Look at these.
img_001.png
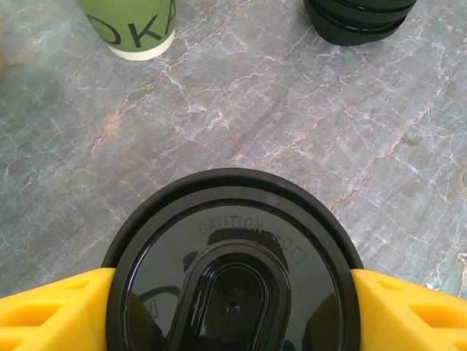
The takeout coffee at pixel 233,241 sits 87 mm from the camera.
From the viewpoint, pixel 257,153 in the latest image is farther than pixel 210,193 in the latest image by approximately 143 mm.
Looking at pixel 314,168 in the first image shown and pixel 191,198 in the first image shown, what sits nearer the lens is pixel 191,198 in the first image shown.
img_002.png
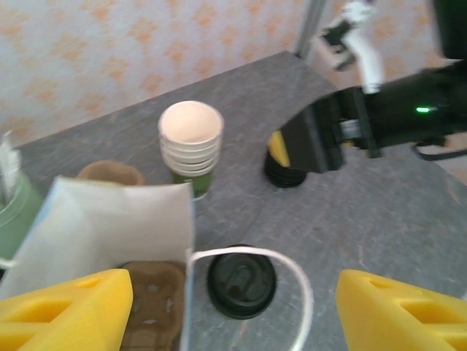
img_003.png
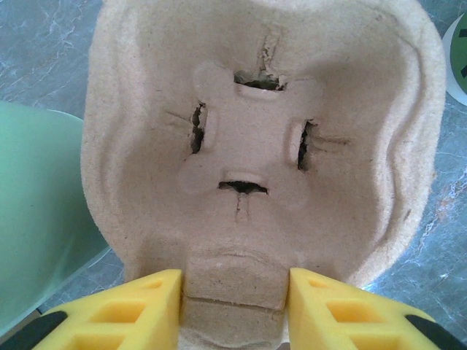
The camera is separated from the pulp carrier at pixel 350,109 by 103 mm.
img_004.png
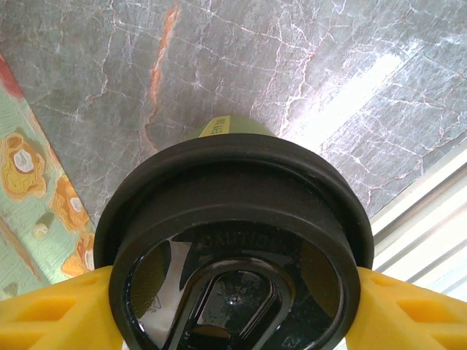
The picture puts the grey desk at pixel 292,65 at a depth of 171 mm.
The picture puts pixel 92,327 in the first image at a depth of 75 mm.
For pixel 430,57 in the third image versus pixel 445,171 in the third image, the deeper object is pixel 445,171 in the third image.
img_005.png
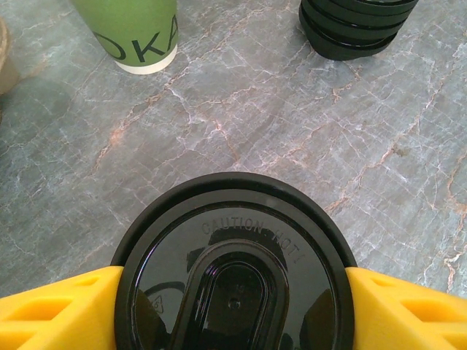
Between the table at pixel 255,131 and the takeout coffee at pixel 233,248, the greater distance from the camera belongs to the table.
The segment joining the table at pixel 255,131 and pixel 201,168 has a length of 56 mm.
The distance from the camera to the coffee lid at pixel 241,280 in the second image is 341 mm.
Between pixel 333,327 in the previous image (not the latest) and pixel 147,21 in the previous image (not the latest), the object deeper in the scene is pixel 147,21 in the previous image (not the latest).
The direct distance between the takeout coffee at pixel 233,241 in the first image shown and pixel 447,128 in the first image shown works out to 248 mm.
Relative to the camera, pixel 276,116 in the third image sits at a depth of 124 mm.
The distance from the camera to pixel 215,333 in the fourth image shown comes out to 86 mm.
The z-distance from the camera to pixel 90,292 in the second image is 73 mm.
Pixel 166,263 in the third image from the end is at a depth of 91 mm.
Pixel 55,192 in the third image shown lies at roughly 110 mm from the camera.
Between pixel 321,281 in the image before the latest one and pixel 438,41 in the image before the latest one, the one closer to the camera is pixel 321,281 in the image before the latest one.
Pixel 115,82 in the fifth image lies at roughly 251 mm from the camera.
